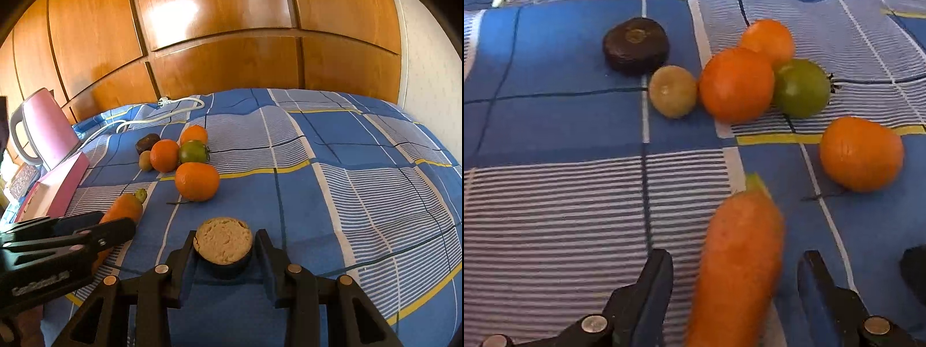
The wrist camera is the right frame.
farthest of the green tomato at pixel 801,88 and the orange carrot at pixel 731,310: the green tomato
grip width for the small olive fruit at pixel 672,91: 1.0 in
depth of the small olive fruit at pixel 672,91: 6.4 in
